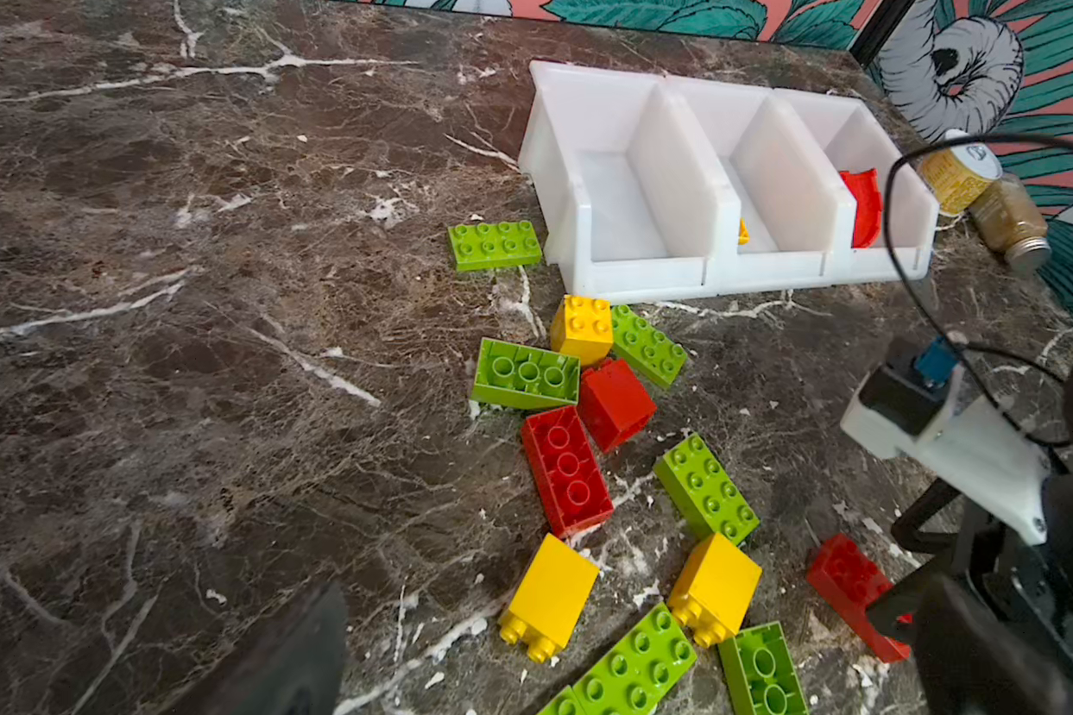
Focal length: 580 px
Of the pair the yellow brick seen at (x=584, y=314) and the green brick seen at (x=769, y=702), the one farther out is the yellow brick.
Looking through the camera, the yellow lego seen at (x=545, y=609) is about 11.0in away.
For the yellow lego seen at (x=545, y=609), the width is 1.3in.
